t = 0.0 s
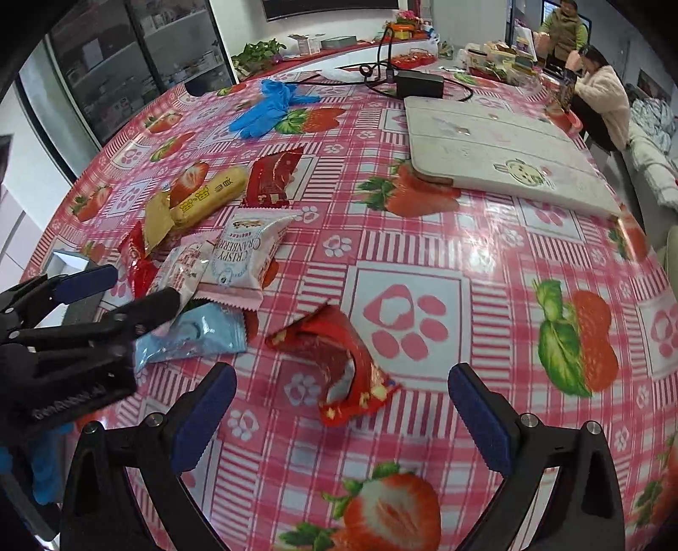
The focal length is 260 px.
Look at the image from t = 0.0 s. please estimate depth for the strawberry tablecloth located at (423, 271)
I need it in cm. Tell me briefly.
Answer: Roughly 15.5 cm from the viewpoint.
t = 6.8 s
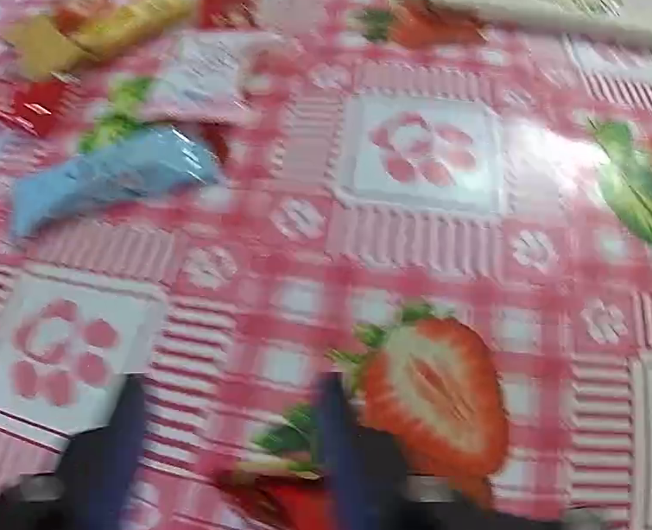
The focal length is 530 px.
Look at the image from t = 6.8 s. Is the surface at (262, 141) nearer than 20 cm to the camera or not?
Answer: nope
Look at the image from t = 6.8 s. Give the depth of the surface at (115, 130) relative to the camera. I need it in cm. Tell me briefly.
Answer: It's 24.8 cm away.
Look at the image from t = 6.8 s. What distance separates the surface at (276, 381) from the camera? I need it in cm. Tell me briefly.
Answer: Maybe 17.8 cm.
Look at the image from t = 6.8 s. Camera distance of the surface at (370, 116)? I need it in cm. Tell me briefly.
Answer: Somewhere near 24.6 cm.
